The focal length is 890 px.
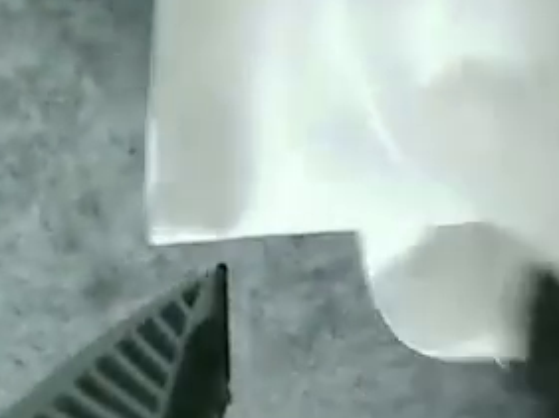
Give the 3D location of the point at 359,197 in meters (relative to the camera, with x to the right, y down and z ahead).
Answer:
(0.014, -0.002, 0.152)

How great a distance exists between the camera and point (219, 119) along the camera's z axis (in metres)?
0.140

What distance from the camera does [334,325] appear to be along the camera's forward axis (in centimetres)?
17.5

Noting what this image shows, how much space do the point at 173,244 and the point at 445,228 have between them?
48 mm

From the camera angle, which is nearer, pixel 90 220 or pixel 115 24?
pixel 115 24

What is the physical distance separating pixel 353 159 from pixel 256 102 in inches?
0.78

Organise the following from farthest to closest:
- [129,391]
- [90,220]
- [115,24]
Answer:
[90,220], [115,24], [129,391]

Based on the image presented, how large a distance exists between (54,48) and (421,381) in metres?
0.105

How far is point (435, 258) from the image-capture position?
0.163m

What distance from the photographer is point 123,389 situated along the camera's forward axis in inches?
4.06

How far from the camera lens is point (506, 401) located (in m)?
0.196

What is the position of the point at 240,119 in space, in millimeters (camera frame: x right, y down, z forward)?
(-6, -14, 140)

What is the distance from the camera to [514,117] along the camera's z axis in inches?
5.63

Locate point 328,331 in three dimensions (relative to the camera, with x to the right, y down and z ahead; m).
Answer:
(0.009, 0.024, 0.176)

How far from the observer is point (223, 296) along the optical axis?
0.415ft

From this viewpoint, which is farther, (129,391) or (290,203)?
(290,203)

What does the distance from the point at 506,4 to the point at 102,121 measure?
0.064 metres

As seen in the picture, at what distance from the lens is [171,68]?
133 millimetres

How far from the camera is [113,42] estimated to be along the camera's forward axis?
12.9 cm

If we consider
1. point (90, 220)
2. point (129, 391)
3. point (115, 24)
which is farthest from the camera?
point (90, 220)

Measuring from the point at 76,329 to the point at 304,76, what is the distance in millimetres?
69

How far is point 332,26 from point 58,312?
0.248 ft

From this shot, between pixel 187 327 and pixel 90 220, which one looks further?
pixel 90 220
